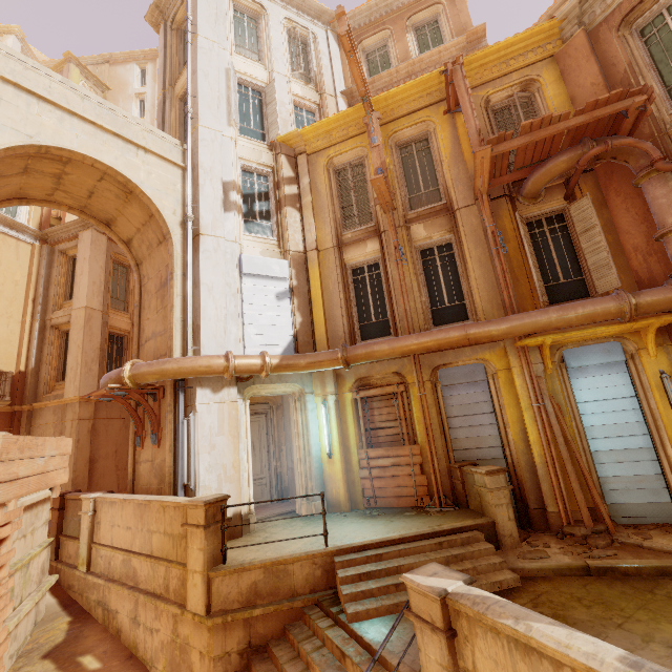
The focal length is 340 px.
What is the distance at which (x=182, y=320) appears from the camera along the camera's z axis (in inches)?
355

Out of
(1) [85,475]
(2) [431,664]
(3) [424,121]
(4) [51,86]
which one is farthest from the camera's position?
(1) [85,475]

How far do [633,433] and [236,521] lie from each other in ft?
30.4

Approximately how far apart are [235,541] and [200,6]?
56.0 ft

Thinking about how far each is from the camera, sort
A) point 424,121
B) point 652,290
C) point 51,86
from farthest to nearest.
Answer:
point 424,121, point 51,86, point 652,290

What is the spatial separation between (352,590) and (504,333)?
19.6 feet

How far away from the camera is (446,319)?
9750 mm

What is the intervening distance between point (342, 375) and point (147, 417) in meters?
5.58

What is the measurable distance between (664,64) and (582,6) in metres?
2.78

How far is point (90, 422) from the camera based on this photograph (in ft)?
46.1

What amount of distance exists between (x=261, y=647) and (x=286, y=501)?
5.15m

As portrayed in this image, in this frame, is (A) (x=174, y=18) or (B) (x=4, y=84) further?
(A) (x=174, y=18)

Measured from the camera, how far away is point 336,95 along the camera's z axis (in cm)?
1426

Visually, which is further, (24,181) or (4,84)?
(24,181)

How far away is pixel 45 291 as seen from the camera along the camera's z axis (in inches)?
628

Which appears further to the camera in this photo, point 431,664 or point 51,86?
point 51,86

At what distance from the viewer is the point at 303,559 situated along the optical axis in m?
6.25

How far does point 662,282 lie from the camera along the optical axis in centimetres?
751

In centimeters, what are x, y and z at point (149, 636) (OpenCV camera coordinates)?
(-378, 610, 681)

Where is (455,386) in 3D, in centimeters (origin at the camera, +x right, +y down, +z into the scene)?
(321, 137, 905)

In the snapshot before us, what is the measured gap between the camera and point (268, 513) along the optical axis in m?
9.66

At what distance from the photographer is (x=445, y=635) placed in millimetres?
3312

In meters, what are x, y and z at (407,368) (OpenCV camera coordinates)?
(2.00, 0.89, 9.36)
